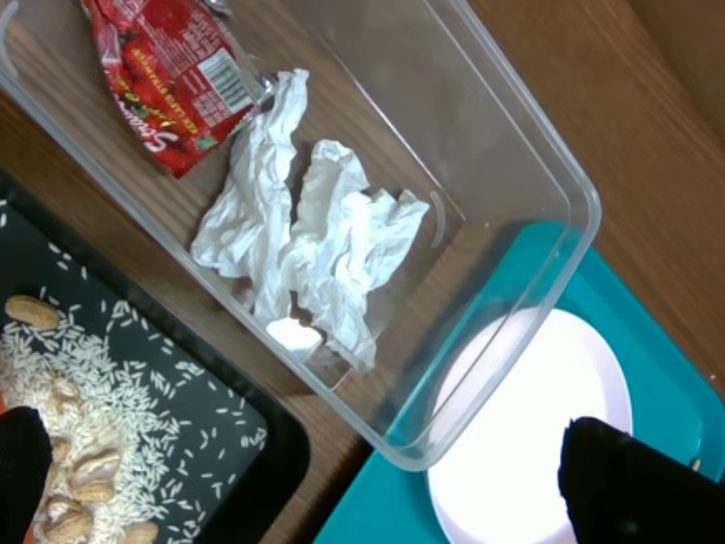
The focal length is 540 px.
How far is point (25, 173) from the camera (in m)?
0.28
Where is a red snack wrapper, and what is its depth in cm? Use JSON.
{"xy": [183, 92], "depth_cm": 27.9}
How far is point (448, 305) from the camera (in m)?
0.37
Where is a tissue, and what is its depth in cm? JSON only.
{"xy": [243, 235], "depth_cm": 29.7}
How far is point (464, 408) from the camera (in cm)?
26.7
